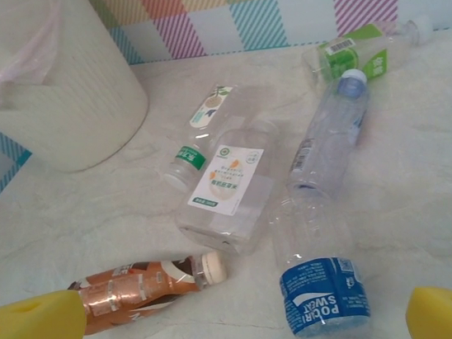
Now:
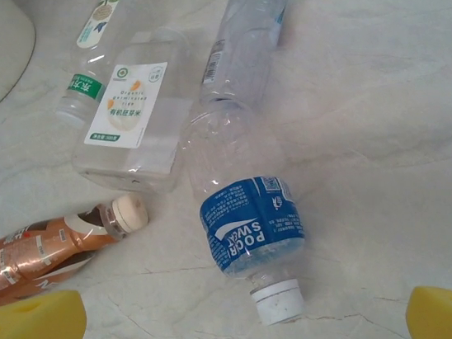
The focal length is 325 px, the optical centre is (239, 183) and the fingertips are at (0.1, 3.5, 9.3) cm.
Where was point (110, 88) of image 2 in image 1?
[213, 163]
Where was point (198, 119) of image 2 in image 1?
[287, 201]
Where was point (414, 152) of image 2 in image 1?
out of view
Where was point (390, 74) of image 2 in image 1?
out of view
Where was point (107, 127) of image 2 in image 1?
[208, 194]
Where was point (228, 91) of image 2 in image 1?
[313, 180]
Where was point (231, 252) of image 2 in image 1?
[306, 318]
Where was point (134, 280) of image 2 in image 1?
[207, 327]
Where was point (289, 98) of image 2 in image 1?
[360, 191]
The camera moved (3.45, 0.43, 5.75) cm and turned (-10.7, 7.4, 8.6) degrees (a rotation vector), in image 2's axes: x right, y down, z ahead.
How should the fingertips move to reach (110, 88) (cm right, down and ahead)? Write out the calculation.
Same point in image 1: (213, 163)
Lens distortion: small
Corrected for the turn = (213, 163) rotated by (10.7, -7.4, -8.6) degrees = (161, 107)
Disparity in x = 161 - 110 = 51 px
Pixels from centre = 161 - 239 = -78 px
Depth = (focal length * move right - pixels from centre * move ahead) / disparity = (325 * 3.45 - (-78) * 5.75) / 51 = (1121.25 - (-448.5)) / 51 = 1569.75 / 51 = 30.8 cm
Right of the camera = (x - centre x) * depth / focal length = (110 - 239) * 30.8 / 325 = -12.2 cm
Down from the camera = (y - centre y) * depth / focal length = (88 - 183) * 30.8 / 325 = -9.0 cm
Offset = (right, down, depth) - fingertips = (-12.2, -9.0, 30.8) - (0.1, 3.5, 9.3) = (-12.3, -12.5, 21.5) cm
Would closing now pinch that exact spot? no
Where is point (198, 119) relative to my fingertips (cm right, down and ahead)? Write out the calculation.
Same point in image 1: (287, 201)
Lens distortion: small
Corrected for the turn = (287, 201) rotated by (10.7, -7.4, -8.6) degrees = (243, 136)
Disparity in x = 243 - 198 = 45 px
Pixels from centre = 243 - 239 = 4 px
Depth = (focal length * move right - pixels from centre * move ahead) / disparity = (325 * 3.45 - 4 * 5.75) / 45 = (1121.25 - 23) / 45 = 1098.25 / 45 = 24.4 cm
Right of the camera = (x - centre x) * depth / focal length = (198 - 239) * 24.4 / 325 = -3.1 cm
Down from the camera = (y - centre y) * depth / focal length = (119 - 183) * 24.4 / 325 = -4.8 cm
Offset = (right, down, depth) - fingertips = (-3.1, -4.8, 24.4) - (0.1, 3.5, 9.3) = (-3.2, -8.3, 15.1) cm
Would closing now pinch that exact spot? no
